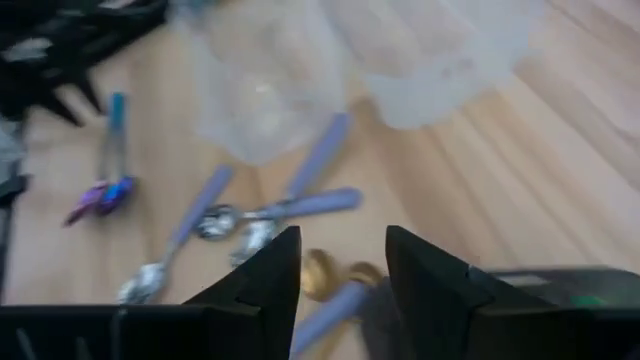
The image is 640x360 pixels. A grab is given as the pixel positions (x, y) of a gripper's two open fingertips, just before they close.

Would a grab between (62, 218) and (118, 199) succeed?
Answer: No

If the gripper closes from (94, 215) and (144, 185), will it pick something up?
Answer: No

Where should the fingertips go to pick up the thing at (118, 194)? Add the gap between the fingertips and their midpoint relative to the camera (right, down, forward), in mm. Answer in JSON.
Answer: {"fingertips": [[78, 230], [138, 182]], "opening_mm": 90, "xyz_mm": [-242, 29, 373]}

